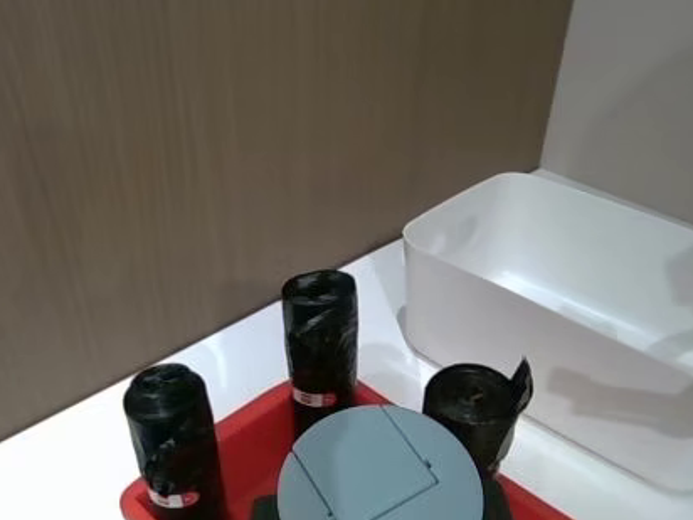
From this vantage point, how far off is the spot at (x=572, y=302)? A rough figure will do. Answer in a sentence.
I'd estimate 671 millimeters.
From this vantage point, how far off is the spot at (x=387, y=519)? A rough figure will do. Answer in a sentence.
I'd estimate 160 millimeters.
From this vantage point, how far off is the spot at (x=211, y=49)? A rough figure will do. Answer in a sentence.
I'd estimate 505 millimeters.
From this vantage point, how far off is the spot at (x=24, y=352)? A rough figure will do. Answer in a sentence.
I'd estimate 494 millimeters.
